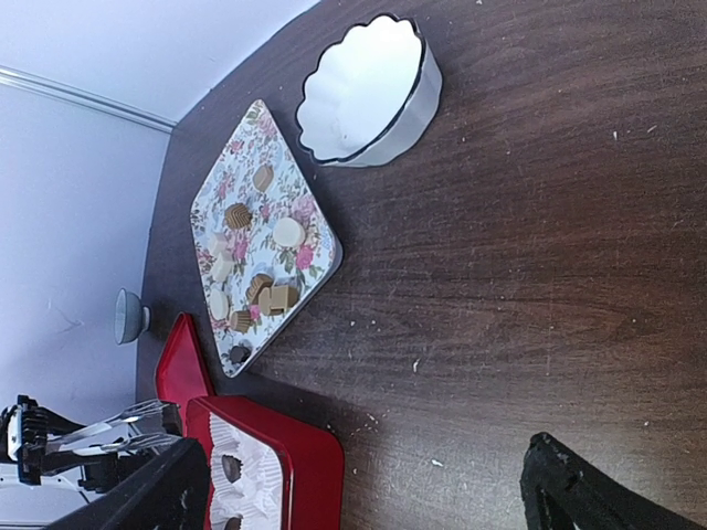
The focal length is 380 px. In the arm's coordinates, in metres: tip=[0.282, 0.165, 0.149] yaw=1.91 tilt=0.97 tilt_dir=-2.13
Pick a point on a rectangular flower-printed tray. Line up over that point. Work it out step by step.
Rectangular flower-printed tray: at (256, 144)
Going straight down, the gripper lands at: (528, 406)
Error right in the picture: about -0.288 m
Error up in the picture: about 0.302 m
Picture right, in the arm's axes = (cos(yaw), sin(yaw)) = (cos(1.91), sin(1.91)) = (-0.333, 0.943)
Picture up, in the arm's axes = (-sin(yaw), cos(yaw)) = (-0.943, -0.333)
Move = error right * picture right + error up * picture up = -0.288 * (-0.333, 0.943) + 0.302 * (-0.943, -0.333) = (-0.189, -0.372) m
Target = tip + move = (0.282, 0.165) + (-0.189, -0.372) = (0.093, -0.207) m
Length of the move = sqrt((-0.189)^2 + (-0.372)^2) = 0.417 m
Lined up already (within 0.02 m)? 0.417 >= 0.02, so no
